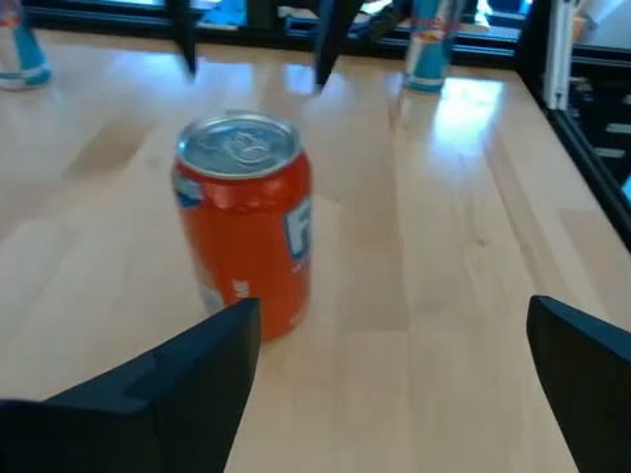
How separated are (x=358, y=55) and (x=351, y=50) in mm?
12

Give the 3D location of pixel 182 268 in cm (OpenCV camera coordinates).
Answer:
(-9.1, 2.2, 30.0)

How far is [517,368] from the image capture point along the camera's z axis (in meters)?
0.25

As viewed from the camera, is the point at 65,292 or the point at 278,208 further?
the point at 65,292

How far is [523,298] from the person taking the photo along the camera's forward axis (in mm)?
289

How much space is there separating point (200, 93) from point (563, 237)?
0.39 meters

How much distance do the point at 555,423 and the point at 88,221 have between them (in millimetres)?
341

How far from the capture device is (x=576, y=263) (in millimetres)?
315

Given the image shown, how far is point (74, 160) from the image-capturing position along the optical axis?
1.261 ft

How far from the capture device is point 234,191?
180mm

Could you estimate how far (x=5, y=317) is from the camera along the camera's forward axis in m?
0.27

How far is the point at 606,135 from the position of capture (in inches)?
24.02

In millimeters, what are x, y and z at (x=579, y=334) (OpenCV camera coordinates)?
(51, 19, 78)

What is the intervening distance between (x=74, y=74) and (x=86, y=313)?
0.35 metres

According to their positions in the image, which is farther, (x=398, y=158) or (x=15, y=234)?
(x=398, y=158)

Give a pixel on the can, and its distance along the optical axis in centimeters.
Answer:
(243, 224), 18.9 centimeters

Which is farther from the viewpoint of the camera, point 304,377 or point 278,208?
point 304,377

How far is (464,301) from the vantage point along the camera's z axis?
28.5 centimetres
